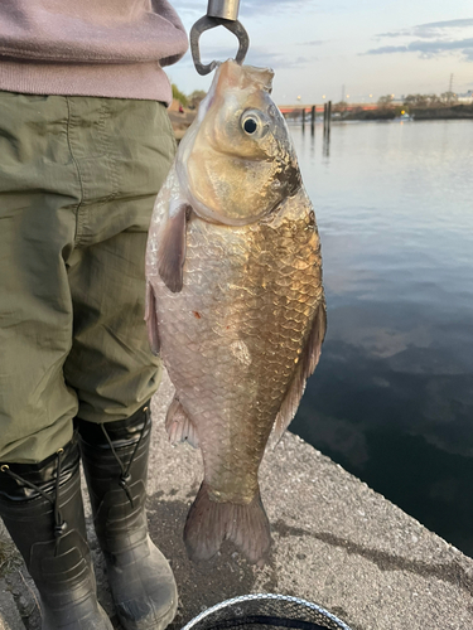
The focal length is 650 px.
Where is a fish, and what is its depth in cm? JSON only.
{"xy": [236, 301], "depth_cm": 51.8}
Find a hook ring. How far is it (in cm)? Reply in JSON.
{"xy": [211, 25], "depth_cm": 48.3}
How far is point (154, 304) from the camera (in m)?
0.528
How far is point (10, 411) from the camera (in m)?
0.568
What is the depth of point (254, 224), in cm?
52.0
